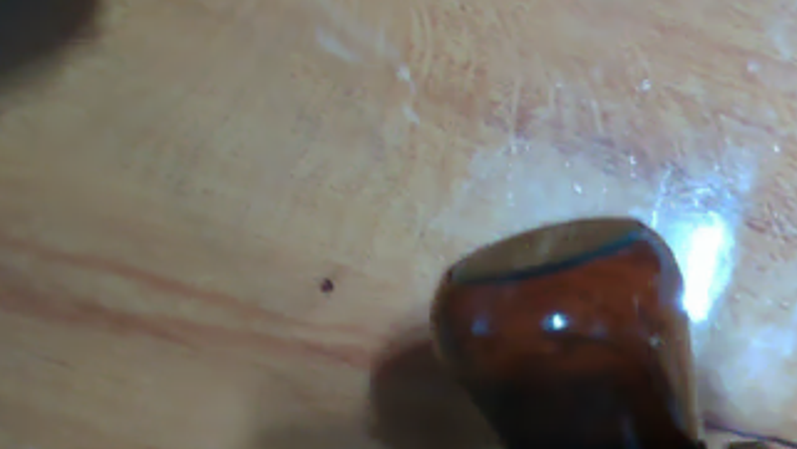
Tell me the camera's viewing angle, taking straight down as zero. 8 deg
